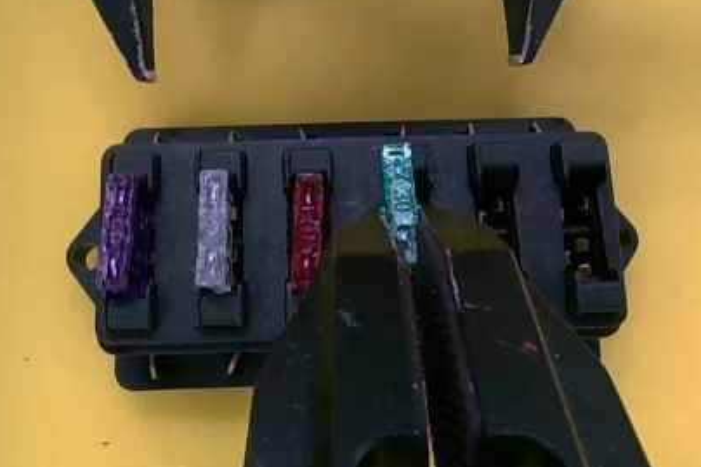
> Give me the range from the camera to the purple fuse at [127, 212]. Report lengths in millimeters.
110 mm
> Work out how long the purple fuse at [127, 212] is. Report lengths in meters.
0.019 m
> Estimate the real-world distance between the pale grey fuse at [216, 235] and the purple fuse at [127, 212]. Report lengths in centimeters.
1.5 cm
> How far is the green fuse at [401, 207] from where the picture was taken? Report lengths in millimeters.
105 mm
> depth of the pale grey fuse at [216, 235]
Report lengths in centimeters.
10.9 cm
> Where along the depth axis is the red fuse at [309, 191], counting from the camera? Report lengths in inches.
4.4 in
